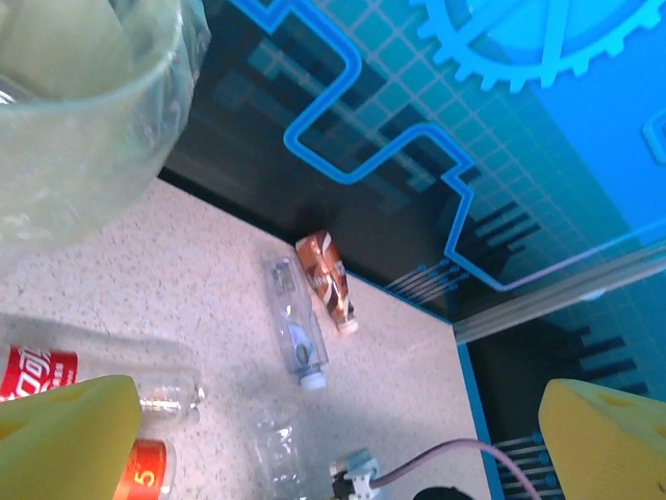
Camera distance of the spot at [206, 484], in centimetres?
40.3 centimetres
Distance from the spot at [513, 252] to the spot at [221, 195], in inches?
20.8 inches
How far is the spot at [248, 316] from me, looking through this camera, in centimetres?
53.8 centimetres
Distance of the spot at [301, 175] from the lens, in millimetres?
569 millimetres
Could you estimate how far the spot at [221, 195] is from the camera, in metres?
0.592 metres
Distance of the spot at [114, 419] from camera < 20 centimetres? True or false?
true
